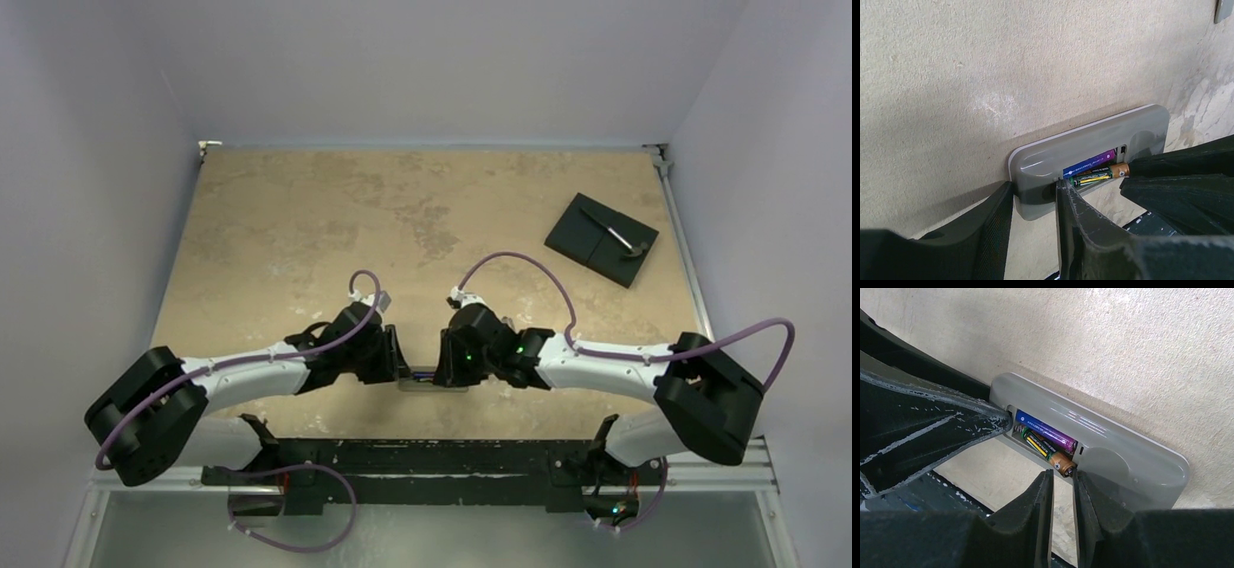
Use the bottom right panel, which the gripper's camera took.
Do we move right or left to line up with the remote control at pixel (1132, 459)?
Right.
